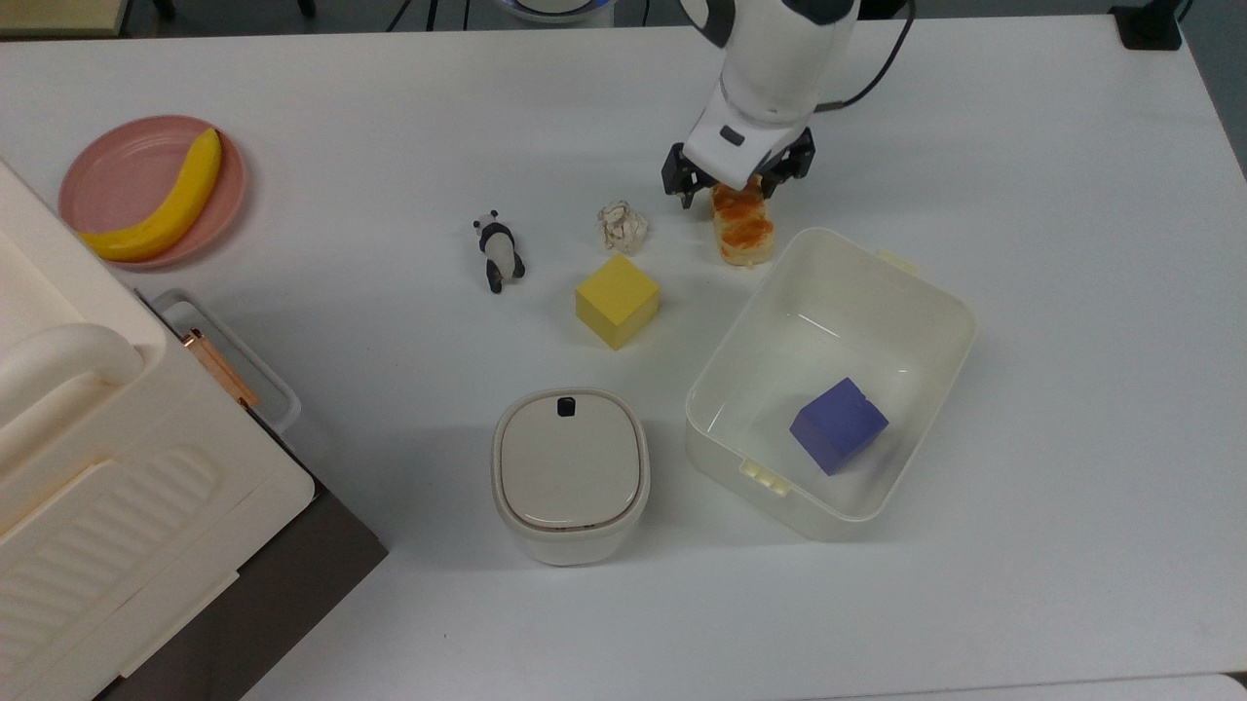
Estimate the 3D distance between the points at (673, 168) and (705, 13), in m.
0.20
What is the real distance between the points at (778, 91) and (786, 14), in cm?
7.6
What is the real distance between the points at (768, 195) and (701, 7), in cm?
29.3
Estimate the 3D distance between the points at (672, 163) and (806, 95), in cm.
19.6
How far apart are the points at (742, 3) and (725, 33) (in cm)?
3.7
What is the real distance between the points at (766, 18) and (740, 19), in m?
0.04
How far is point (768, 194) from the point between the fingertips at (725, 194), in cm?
4.6
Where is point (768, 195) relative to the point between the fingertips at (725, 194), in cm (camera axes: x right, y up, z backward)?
4.6, -0.2, 0.4
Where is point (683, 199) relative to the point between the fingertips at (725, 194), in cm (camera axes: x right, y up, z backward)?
-4.7, -0.9, 2.1
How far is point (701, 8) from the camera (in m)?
0.69
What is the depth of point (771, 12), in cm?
62.8
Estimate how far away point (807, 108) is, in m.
0.72
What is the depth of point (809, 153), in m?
0.86
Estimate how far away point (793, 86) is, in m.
0.68
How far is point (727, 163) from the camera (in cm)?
74.2
